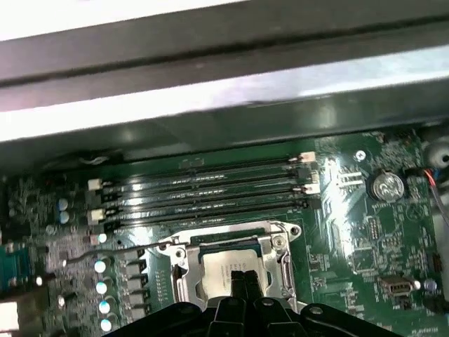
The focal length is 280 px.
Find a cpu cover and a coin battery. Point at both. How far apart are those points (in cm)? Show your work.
Cpu cover: at (281, 261), depth ~ 19.0 cm
Coin battery: at (384, 183), depth ~ 18.8 cm
Difference in the image plane ~ 8.8 cm
Depth difference = 19.0 - 18.8 = 0.2 cm
Total distance = sqrt(difference in the image plane**2 + depth difference**2) = sqrt(8.8**2 + 0.2**2) = 8.8 cm
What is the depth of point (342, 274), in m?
0.193
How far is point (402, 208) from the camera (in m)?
0.193
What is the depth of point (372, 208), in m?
0.193
